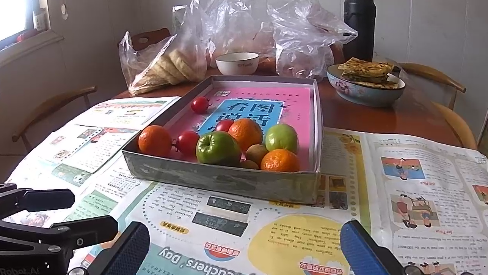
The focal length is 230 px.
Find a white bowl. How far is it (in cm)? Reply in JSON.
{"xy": [233, 64], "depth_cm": 53.0}
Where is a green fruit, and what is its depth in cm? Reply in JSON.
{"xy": [281, 135], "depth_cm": 24.5}
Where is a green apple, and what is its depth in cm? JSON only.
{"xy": [215, 147], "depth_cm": 21.7}
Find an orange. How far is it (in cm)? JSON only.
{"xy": [279, 159], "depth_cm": 21.6}
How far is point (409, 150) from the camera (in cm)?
28.0
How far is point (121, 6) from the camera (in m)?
1.072
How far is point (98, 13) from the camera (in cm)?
92.7
